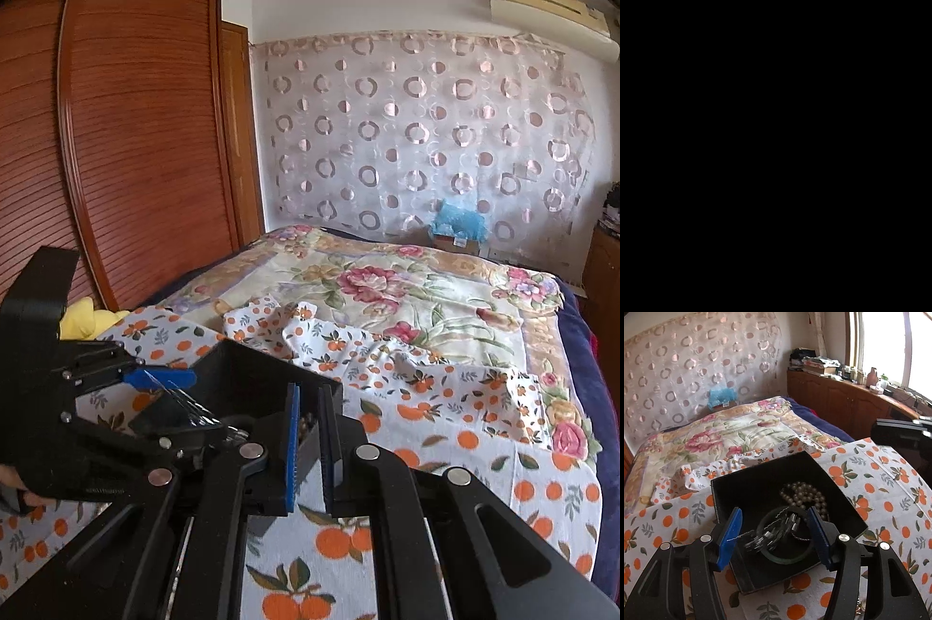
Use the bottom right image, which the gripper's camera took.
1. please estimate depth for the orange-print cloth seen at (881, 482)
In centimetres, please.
About 22.1 cm.
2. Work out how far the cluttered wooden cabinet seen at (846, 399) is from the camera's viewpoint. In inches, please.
About 48.4 in.
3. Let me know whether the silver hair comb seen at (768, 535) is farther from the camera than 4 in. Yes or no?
Yes.
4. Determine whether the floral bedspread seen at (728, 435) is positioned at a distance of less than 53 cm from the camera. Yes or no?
No.
